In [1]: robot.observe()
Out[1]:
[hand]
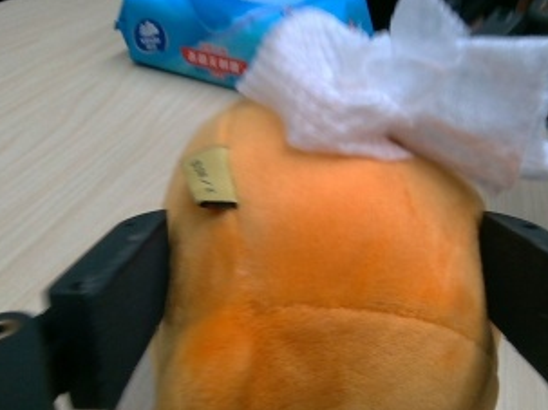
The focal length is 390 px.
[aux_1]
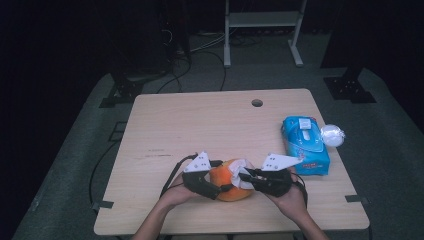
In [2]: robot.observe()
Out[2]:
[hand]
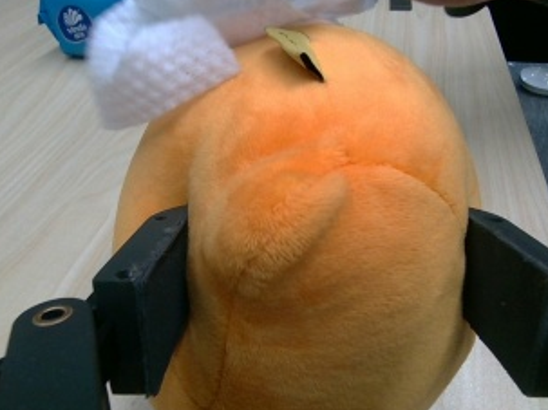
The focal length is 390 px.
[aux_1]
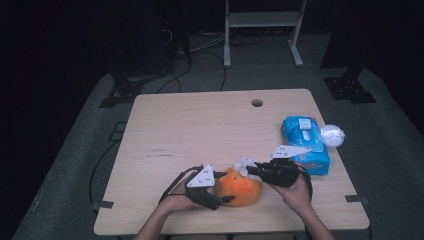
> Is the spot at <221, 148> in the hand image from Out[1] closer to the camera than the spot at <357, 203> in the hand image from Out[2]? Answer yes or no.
No.
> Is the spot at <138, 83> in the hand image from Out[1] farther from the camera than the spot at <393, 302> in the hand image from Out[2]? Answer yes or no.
Yes.
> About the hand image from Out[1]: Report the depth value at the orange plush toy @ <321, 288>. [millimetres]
72 mm.
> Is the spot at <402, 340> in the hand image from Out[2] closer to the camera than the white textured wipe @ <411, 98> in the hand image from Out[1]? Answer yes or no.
Yes.
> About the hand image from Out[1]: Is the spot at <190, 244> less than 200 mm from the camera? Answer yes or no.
Yes.
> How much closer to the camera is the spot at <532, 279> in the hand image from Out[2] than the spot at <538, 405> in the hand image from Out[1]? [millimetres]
98 mm.
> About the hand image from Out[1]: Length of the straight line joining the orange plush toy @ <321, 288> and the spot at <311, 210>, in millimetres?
15 mm.
